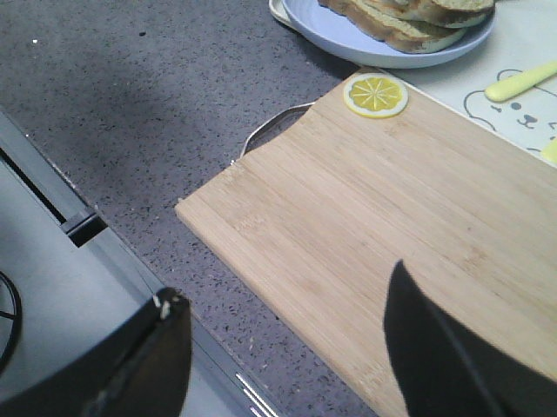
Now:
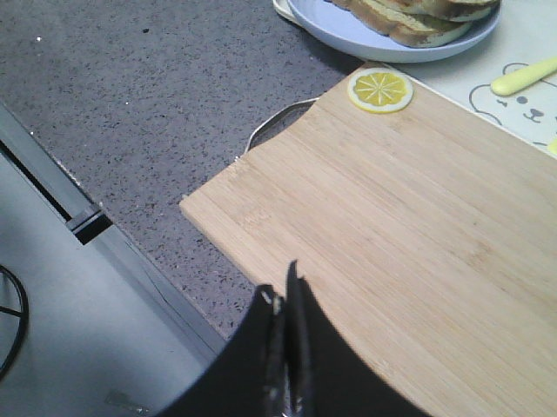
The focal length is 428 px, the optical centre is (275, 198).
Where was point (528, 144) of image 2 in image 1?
[522, 150]
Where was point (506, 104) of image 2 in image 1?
[500, 110]
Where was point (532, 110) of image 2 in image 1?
[525, 116]
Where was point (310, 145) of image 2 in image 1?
[305, 149]
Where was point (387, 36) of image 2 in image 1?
[383, 41]
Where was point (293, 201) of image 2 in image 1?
[289, 205]
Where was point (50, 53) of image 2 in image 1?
[47, 55]
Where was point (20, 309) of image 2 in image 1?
[13, 312]
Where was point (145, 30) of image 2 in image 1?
[142, 34]
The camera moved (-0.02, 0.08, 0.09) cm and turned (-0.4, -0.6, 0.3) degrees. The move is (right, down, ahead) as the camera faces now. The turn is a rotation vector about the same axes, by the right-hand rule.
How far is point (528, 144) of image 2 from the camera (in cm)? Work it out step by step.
Same point in image 1: (522, 150)
Lens distortion: small
Corrected for the turn = (522, 150) rotated by (0.4, 0.6, -0.3) degrees = (528, 145)
Disparity in y = 145 - 144 = 1 px, too small to triangulate
Estimated depth: about 35.3 cm
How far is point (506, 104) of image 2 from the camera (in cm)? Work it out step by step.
Same point in image 1: (500, 110)
Lens distortion: small
Corrected for the turn = (500, 110) rotated by (0.4, 0.6, -0.3) degrees = (506, 105)
Disparity in y = 105 - 104 = 1 px, too small to triangulate
Estimated depth: about 39.8 cm
